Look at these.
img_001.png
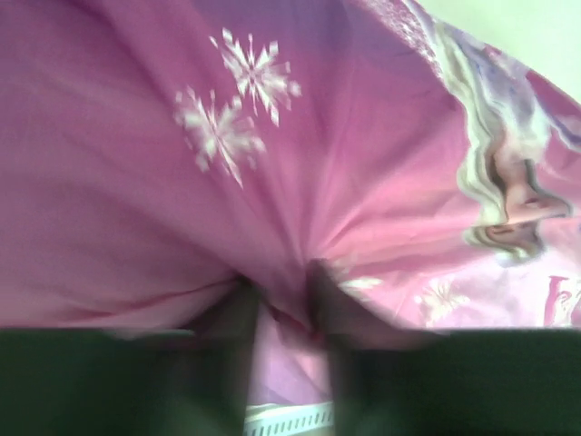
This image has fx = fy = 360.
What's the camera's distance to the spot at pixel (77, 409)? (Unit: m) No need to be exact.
0.03
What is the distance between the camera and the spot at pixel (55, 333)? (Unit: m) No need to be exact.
0.03
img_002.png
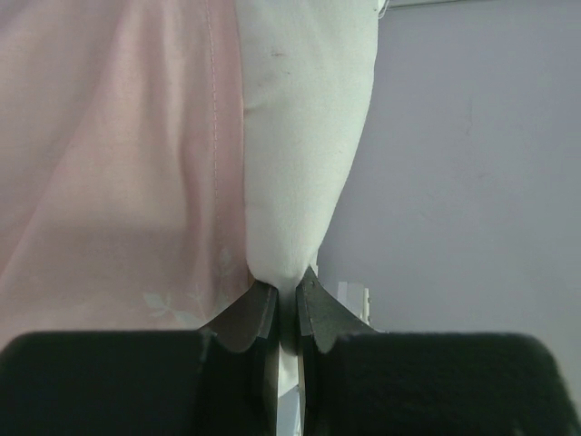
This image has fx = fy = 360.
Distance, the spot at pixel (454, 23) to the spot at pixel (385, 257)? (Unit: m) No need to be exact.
0.54
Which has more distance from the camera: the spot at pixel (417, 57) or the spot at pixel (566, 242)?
spot at pixel (417, 57)
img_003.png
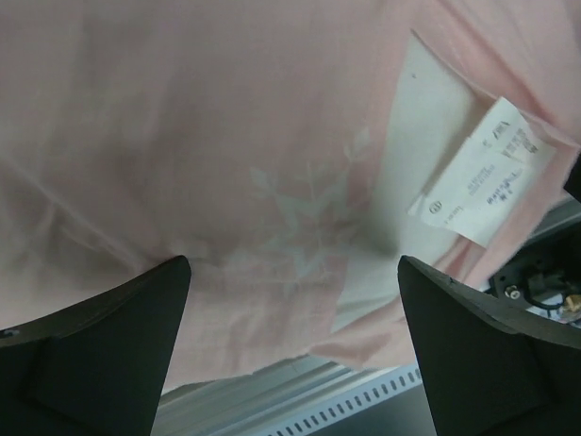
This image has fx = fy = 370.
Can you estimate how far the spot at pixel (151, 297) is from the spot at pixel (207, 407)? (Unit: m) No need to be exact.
0.34
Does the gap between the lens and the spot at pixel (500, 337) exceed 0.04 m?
yes
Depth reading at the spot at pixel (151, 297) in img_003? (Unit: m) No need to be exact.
0.11
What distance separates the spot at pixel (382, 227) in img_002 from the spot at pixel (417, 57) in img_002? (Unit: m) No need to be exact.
0.40
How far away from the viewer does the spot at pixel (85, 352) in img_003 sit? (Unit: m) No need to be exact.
0.08
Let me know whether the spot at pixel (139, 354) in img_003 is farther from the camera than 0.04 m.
yes
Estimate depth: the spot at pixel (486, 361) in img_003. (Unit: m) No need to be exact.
0.08
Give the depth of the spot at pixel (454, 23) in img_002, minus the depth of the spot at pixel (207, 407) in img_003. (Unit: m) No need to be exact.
0.35
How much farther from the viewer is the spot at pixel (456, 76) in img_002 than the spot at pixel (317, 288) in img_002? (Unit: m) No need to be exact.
0.65
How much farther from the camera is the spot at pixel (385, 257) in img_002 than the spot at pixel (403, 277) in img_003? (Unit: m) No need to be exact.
0.75
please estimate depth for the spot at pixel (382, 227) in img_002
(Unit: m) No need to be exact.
0.89
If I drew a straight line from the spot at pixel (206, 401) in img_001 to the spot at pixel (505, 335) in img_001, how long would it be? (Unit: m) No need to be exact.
0.04
